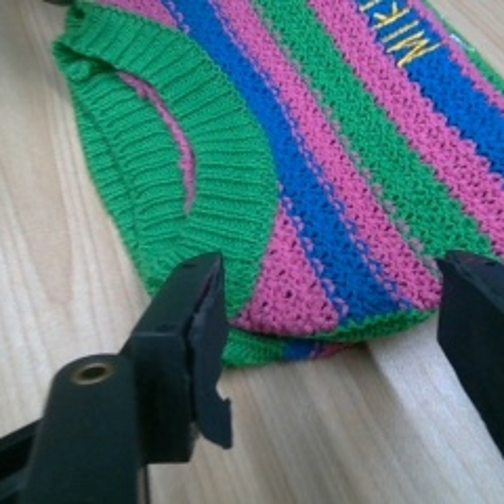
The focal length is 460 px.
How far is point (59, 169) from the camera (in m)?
0.15
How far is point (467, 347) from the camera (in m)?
0.09
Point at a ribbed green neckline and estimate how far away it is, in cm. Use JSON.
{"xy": [169, 158], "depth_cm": 13.5}
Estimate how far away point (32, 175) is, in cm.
14.7
